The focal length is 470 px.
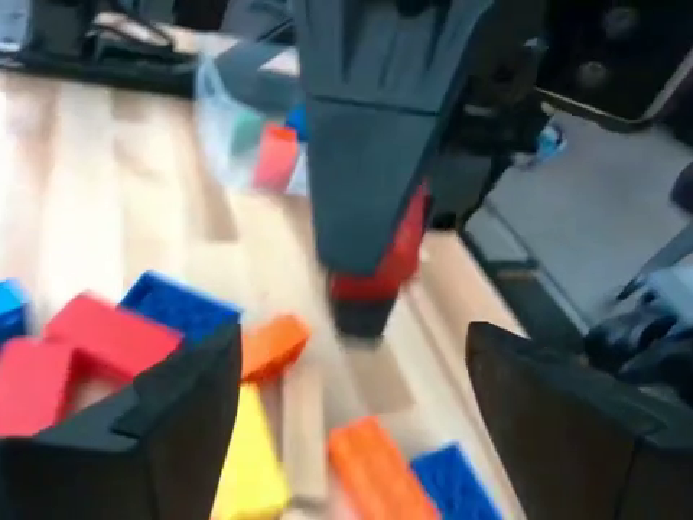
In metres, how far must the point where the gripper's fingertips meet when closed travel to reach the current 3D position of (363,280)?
0.023

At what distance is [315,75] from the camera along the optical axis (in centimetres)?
9.9

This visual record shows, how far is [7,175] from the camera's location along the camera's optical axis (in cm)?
31.1

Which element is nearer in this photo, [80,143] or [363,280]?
[363,280]

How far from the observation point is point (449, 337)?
372 mm

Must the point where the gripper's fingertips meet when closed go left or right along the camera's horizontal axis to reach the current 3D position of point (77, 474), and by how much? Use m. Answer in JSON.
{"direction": "left", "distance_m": 0.027}

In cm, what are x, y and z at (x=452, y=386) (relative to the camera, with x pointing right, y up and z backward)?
(7.4, -8.9, -33.4)

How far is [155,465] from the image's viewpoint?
0.060m

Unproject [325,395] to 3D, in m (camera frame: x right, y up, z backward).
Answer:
(-0.013, -0.083, -0.287)

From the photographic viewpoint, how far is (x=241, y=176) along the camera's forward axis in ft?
1.288

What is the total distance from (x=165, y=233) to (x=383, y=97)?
0.273 m

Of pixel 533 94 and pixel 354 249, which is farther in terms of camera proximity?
pixel 533 94

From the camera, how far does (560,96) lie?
0.548 feet

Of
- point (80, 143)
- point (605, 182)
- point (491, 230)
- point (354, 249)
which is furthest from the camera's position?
point (605, 182)

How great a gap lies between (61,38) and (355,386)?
0.396 meters

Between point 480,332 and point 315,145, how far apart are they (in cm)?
5.3

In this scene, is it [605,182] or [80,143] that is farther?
[605,182]

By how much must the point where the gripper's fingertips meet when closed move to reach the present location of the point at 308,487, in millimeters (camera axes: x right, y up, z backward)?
(-21, -92, -118)

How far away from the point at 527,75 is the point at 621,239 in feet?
9.563

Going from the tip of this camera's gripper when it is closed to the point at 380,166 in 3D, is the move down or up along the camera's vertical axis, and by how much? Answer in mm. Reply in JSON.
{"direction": "up", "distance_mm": 39}

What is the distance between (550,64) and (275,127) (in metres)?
0.261

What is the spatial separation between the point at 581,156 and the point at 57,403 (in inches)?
151.07

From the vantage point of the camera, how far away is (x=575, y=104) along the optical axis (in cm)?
16.7

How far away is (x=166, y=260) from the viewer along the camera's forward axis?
1.027 feet

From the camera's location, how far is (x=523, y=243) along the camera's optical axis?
2239 mm

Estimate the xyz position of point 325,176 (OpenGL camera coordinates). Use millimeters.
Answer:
(-4, 17, -95)

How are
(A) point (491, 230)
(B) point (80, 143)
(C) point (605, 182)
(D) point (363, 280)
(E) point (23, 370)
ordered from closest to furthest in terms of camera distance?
1. (D) point (363, 280)
2. (E) point (23, 370)
3. (B) point (80, 143)
4. (A) point (491, 230)
5. (C) point (605, 182)
